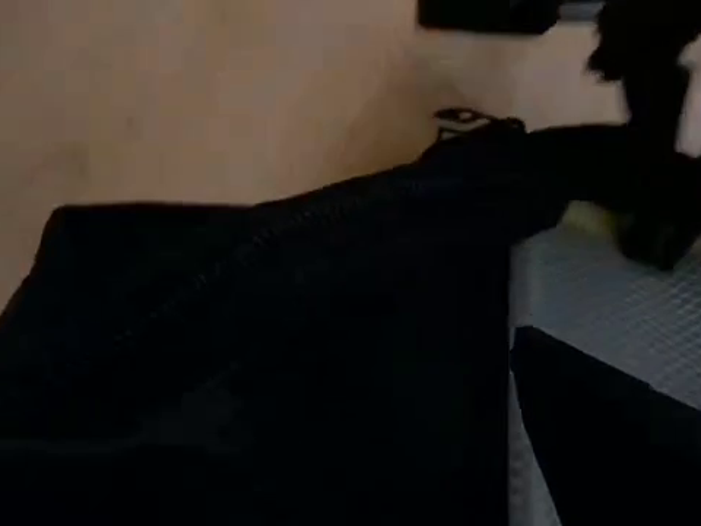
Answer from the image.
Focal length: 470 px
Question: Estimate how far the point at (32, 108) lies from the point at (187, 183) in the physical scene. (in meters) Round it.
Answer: 0.05 m.

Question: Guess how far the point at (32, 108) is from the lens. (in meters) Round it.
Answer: 0.14 m.

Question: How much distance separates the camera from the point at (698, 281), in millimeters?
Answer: 164 mm.

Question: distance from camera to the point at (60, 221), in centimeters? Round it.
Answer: 14 cm.

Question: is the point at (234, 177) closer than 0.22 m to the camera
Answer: Yes.

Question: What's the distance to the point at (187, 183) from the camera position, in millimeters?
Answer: 151 mm.

